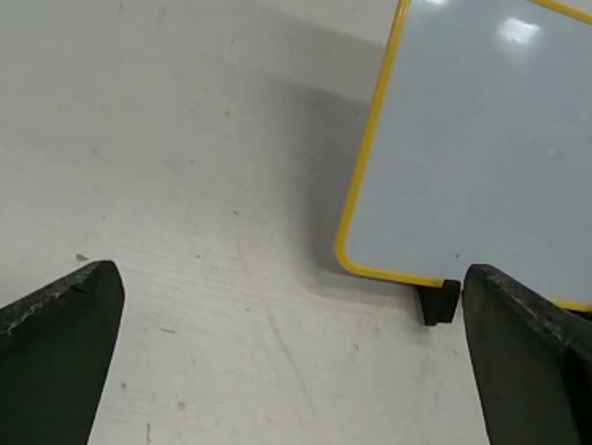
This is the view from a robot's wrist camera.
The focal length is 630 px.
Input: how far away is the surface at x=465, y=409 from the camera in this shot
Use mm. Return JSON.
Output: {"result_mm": 438}
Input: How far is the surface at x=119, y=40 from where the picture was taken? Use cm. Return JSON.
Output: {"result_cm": 45.0}
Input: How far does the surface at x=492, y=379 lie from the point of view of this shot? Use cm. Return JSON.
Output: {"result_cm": 12.5}
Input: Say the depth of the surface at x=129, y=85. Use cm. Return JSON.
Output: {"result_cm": 43.8}
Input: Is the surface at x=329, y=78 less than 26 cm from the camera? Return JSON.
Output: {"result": false}
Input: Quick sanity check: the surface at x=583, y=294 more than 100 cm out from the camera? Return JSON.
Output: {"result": false}
